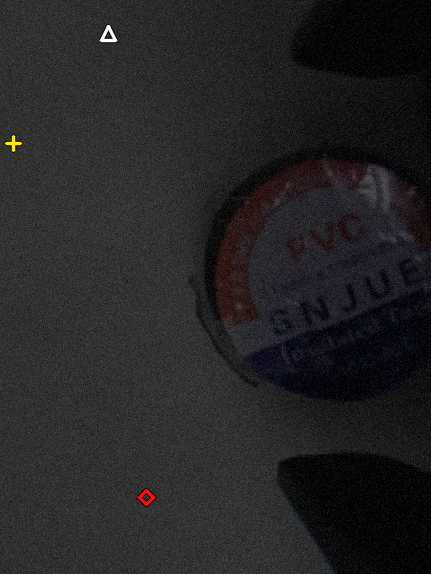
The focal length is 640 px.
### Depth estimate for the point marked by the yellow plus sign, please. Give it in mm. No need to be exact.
approx. 169 mm

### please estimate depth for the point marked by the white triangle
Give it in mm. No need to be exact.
approx. 169 mm

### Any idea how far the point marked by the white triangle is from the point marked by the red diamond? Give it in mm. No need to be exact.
approx. 120 mm

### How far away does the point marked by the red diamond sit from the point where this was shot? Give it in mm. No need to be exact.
approx. 159 mm

